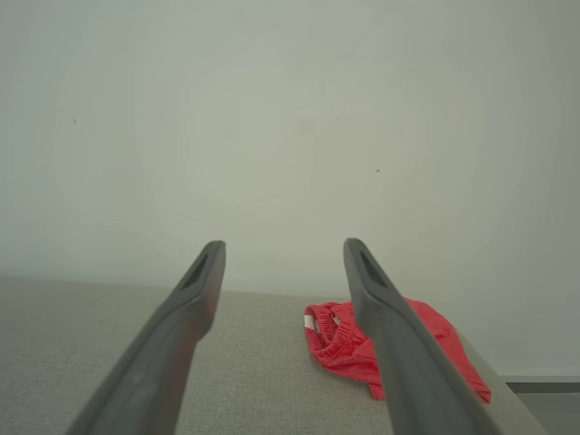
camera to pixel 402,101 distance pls approx. 21.9 inches
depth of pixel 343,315 approx. 13.5 inches
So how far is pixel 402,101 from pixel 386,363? approx. 22.6 inches
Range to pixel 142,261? approx. 24.4 inches
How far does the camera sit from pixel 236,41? approx. 21.0 inches
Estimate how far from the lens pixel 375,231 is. approx. 24.0 inches
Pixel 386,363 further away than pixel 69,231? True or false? false
